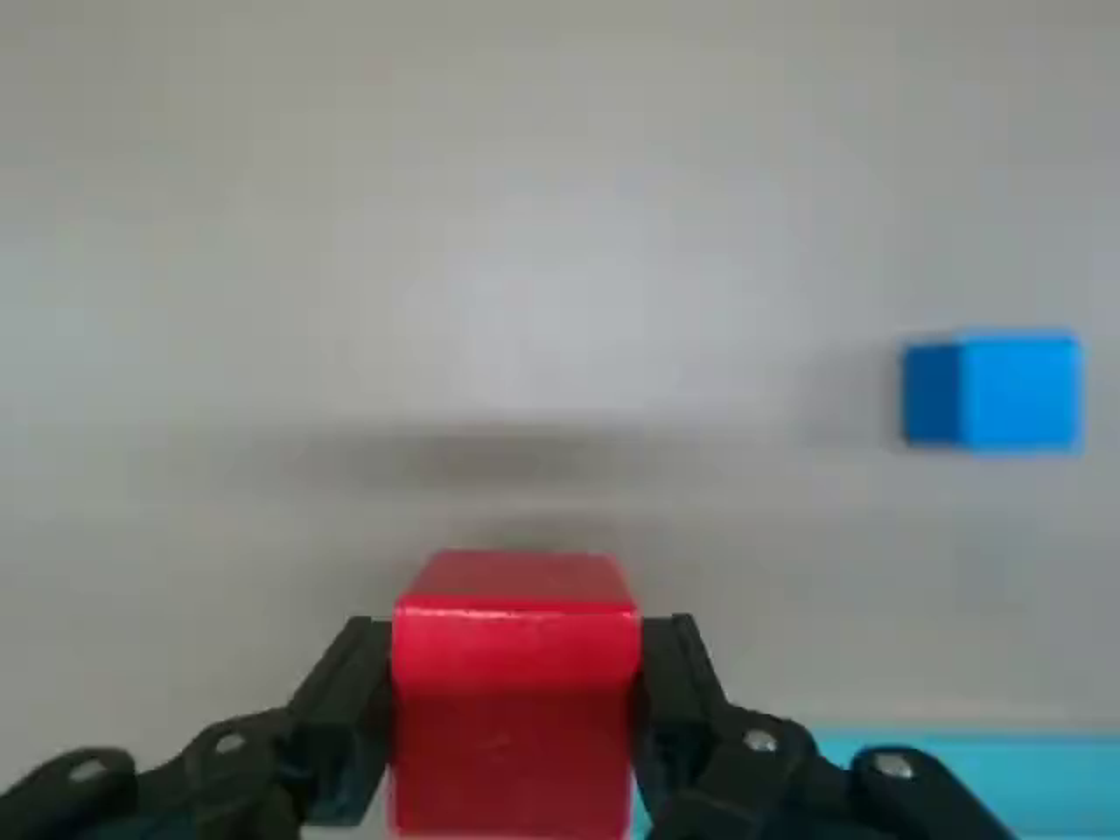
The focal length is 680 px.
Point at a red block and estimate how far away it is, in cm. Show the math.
Position in the image: (515, 646)
Edge pixels: (398, 691), (626, 696)
Size in pixels = sqrt((626 - 398)**2 + (696 - 691)**2) = 228 px
True size ~ 4.1 cm
Distance = focal length * true size / size in pixels = 680 * 4.1 / 228 = 12.2 cm
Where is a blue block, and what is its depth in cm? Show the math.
Position in the image: (982, 392)
Edge pixels: (991, 333), (991, 450)
Size in pixels = 450 - 333 = 117 px
True size ~ 4.8 cm
Distance = focal length * true size / size in pixels = 680 * 4.8 / 117 = 27.9 cm
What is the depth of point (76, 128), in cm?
30.3
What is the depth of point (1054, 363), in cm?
27.4
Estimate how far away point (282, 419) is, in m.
0.32
